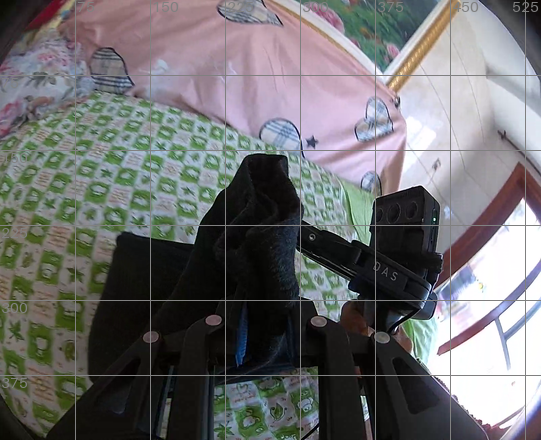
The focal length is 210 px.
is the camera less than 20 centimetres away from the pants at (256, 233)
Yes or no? Yes.
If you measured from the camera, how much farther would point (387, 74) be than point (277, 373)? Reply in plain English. Depth difference is 40.9 centimetres.
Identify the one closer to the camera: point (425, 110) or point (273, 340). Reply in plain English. Point (273, 340) is closer to the camera.
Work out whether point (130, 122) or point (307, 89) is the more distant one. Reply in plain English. It would be point (307, 89).
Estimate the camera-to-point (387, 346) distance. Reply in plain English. I'd say 6.0 centimetres.
